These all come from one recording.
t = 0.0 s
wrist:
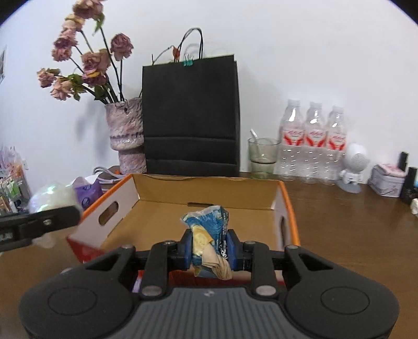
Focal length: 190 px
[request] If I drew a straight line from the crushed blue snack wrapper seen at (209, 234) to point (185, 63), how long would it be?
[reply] approximately 43.4 cm
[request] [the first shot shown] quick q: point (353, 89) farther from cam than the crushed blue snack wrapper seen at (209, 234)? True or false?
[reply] true
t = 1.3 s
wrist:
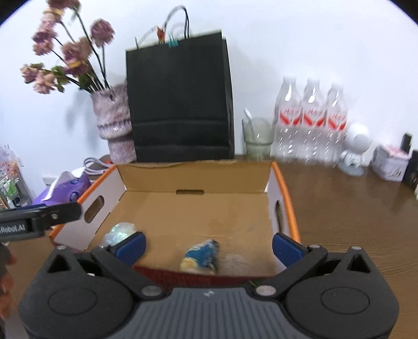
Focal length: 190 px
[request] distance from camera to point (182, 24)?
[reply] approximately 37.5 cm
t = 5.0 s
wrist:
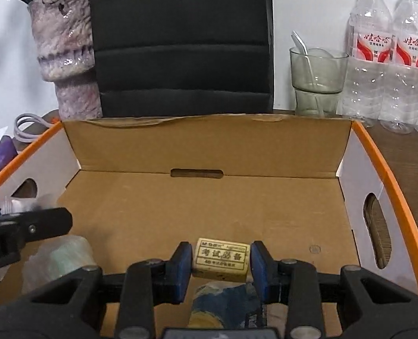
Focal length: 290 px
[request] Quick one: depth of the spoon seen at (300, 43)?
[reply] approximately 40.2 cm
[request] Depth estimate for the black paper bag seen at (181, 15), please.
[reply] approximately 32.7 cm
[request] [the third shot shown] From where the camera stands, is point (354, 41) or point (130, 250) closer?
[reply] point (130, 250)
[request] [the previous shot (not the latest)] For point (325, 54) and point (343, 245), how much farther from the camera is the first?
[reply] approximately 8.9 cm
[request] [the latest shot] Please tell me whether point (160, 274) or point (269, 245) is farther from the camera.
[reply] point (269, 245)
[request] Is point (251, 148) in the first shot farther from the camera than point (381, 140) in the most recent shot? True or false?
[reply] true
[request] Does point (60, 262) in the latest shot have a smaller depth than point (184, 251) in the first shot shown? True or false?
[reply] false
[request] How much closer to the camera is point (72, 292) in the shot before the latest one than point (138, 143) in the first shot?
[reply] 48.1 cm
